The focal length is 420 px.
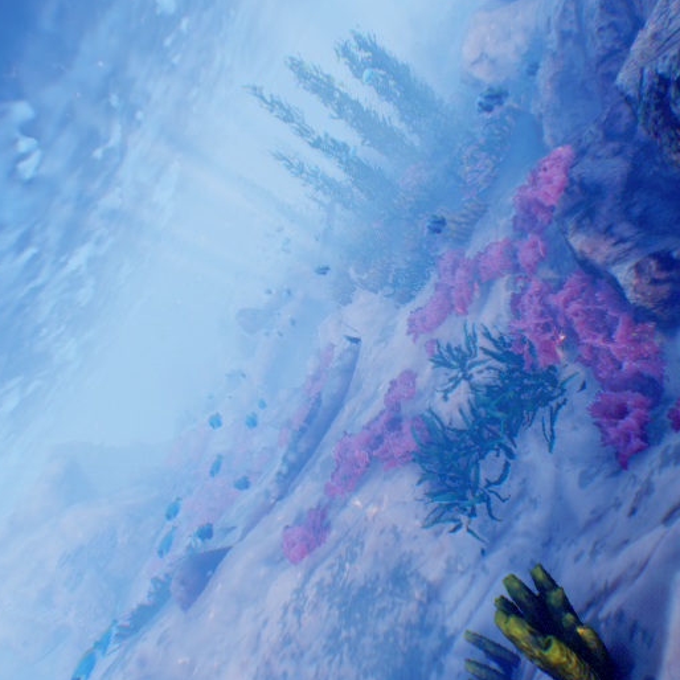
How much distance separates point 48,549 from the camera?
82.3ft

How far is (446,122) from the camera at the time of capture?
53.9 ft

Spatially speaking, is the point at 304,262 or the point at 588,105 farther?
the point at 304,262

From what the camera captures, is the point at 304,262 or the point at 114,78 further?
the point at 304,262

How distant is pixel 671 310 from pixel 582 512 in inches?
125

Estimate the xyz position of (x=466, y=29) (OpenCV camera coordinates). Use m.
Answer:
(4.56, -11.14, 14.56)

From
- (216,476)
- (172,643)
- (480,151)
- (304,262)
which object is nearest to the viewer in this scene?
(172,643)

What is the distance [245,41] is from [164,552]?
32.8m

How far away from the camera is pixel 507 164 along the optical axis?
11958mm

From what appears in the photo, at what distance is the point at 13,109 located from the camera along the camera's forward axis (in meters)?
11.8

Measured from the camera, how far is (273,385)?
2990 cm

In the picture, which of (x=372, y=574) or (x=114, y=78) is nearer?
(x=372, y=574)

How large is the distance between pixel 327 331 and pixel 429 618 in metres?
14.3

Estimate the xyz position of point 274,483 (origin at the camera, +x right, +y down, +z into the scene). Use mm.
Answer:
(-2117, 4713, 14304)

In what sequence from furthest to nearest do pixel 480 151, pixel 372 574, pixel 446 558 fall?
pixel 480 151 > pixel 372 574 > pixel 446 558

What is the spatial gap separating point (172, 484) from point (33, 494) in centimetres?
1174

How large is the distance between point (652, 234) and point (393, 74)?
43.5ft

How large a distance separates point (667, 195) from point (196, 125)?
32.5m

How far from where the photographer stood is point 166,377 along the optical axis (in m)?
53.0

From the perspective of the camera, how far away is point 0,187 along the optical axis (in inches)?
528

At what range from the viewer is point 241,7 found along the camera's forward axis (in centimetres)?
2476

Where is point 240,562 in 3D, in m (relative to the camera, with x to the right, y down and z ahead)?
(-2.78, 6.27, 12.37)

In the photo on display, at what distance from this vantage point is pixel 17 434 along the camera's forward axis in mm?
36113
